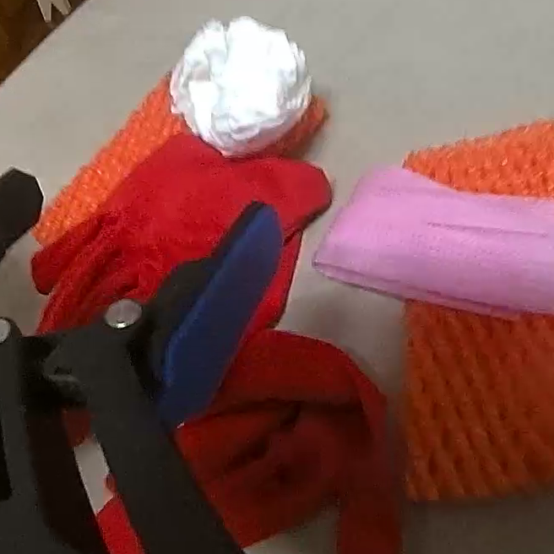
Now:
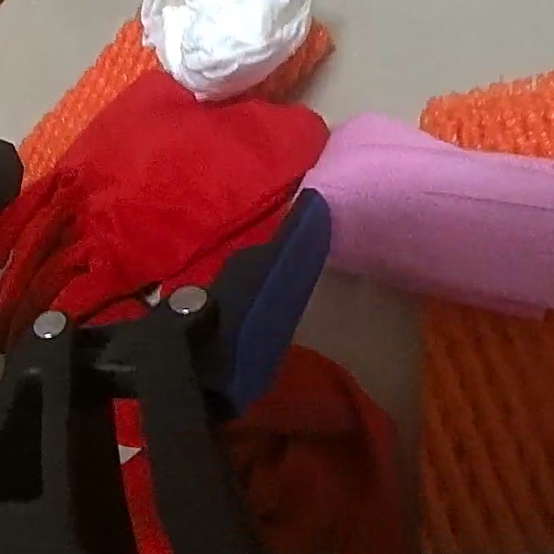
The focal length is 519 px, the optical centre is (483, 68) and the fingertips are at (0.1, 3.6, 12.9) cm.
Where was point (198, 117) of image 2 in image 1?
[225, 170]
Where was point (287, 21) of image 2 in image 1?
[294, 95]
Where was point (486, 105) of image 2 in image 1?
[453, 157]
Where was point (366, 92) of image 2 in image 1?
[356, 150]
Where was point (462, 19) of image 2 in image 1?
[434, 90]
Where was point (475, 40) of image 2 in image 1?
[445, 106]
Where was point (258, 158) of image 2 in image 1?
[276, 201]
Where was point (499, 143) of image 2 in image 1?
[463, 185]
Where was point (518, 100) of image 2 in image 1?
[478, 152]
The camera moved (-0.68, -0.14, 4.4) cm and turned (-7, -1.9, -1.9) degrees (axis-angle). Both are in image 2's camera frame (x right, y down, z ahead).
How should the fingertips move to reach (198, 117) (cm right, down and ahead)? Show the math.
In image 1: (225, 170)
Lens distortion: large, but it has little effect on this depth
Without the rotation = (225, 170) rotated by (7, 1.9, 1.9) degrees = (248, 96)
Parallax in x = 248 - 198 = 50 px
Pixels from centre = 248 - 483 = -235 px
Depth = (focal length * move right - pixels from centre * move ahead) / parallax = (519 * (-0.68) - (-235) * 4.4) / 50 = (-352.92 - (-1034)) / 50 = 681.08 / 50 = 13.6 cm
Right of the camera ≈ -8.4 cm
Down from the camera ≈ 1.4 cm
Offset = (right, down, depth) - fingertips = (-8.4, 1.4, 13.6) - (0.1, 3.6, 12.9) = (-8.5, -2.2, 0.7) cm
If I closed now, would that point be between the fingertips? no
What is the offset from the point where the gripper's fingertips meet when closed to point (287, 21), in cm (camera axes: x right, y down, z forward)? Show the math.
In image 1: (294, 95)
Lens distortion: small
Without the rotation = (294, 95) rotated by (7, 1.9, 1.9) degrees = (313, 26)
Parallax in x = 313 - 287 = 26 px
Pixels from centre = 313 - 483 = -170 px
Depth = (focal length * move right - pixels from centre * move ahead) / parallax = (519 * (-0.68) - (-170) * 4.4) / 26 = (-352.92 - (-748)) / 26 = 395.08 / 26 = 15.2 cm
Right of the camera ≈ -6.1 cm
Down from the camera ≈ -1.4 cm
Offset = (right, down, depth) - fingertips = (-6.1, -1.4, 15.2) - (0.1, 3.6, 12.9) = (-6.2, -5.0, 2.3) cm
If I closed now, would that point be between the fingertips? no
